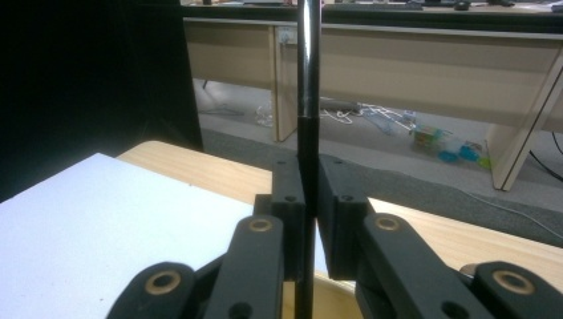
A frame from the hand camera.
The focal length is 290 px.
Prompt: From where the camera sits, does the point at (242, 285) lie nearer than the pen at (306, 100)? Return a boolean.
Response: true

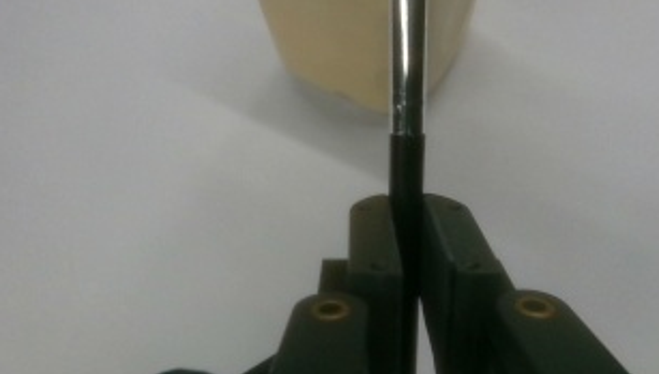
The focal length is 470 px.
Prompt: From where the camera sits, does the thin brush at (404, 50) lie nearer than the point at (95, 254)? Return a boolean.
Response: true

